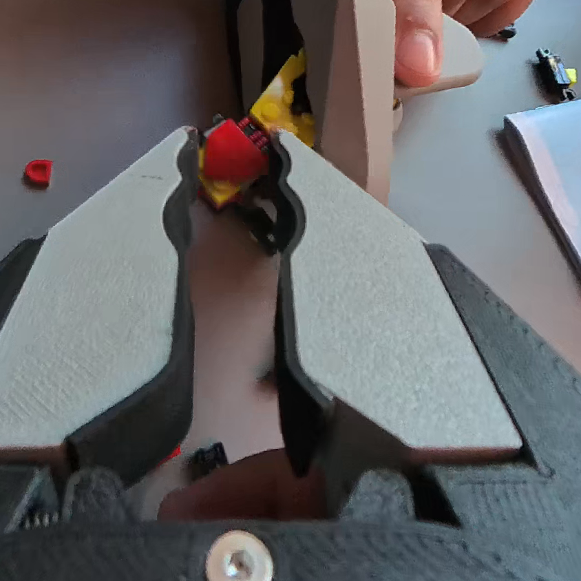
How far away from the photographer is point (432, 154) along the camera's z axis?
0.228 metres

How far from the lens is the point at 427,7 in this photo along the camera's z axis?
0.141m

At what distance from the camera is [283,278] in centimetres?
9.0

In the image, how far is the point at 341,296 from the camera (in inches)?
3.43

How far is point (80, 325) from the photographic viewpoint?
0.258 ft

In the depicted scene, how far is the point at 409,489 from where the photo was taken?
66mm

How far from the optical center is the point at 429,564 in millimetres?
58

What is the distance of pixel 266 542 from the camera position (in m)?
0.057

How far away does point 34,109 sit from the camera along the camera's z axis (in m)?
0.178
